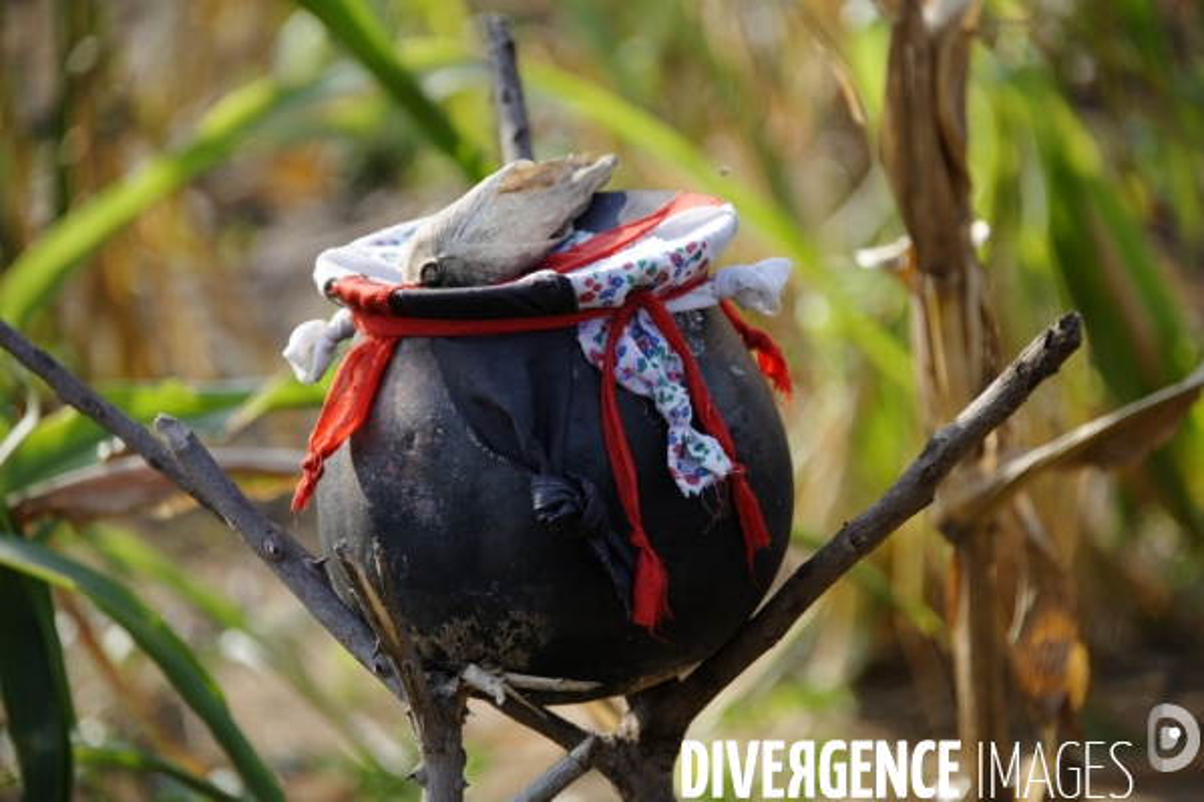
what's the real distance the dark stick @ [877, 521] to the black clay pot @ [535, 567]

15.0 cm.

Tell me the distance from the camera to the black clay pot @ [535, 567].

81.5 cm.

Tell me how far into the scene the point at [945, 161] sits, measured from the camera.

105.1 cm.

